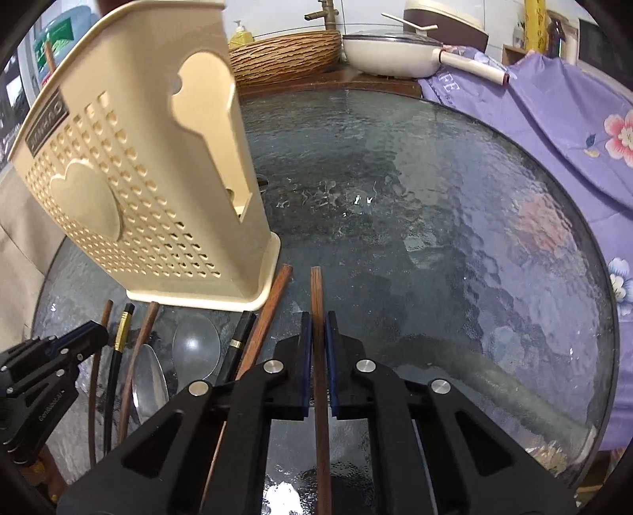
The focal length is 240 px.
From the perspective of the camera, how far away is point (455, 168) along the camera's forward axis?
0.22 meters

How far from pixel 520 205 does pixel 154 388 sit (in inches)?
12.80

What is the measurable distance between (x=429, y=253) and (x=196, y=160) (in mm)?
148

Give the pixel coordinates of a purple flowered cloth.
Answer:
(561, 131)

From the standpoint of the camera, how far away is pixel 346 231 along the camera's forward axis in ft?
0.58

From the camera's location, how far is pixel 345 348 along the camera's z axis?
0.283ft

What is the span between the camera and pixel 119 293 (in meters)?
0.17

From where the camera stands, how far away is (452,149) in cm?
24.1

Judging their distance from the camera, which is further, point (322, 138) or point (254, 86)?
point (254, 86)

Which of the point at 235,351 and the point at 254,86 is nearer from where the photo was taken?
the point at 235,351

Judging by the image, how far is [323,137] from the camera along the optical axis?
0.28 m

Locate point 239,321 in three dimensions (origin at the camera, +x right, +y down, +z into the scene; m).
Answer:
(-0.045, 0.038, 0.134)

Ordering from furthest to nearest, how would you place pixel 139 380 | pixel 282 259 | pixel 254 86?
pixel 254 86 → pixel 282 259 → pixel 139 380

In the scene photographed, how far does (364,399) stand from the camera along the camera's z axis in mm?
63

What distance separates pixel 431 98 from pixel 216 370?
647mm

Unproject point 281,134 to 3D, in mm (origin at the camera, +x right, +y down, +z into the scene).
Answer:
(-48, -166, 303)

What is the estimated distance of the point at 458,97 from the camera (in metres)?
0.43

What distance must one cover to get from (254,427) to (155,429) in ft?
0.09
